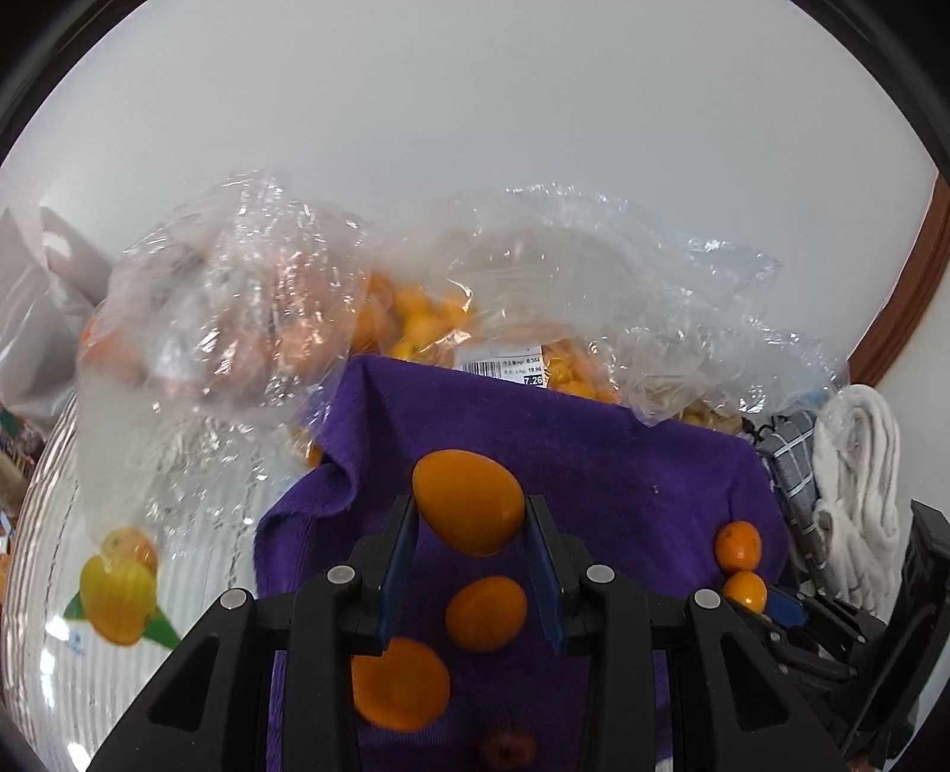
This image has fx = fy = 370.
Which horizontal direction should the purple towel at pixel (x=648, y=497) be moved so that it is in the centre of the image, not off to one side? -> Left
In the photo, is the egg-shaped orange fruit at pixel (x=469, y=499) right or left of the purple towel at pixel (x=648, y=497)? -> Left
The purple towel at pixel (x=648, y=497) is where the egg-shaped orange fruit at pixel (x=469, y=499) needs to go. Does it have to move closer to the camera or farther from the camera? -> Farther
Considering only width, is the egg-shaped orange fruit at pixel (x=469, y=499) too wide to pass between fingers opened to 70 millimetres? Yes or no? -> No
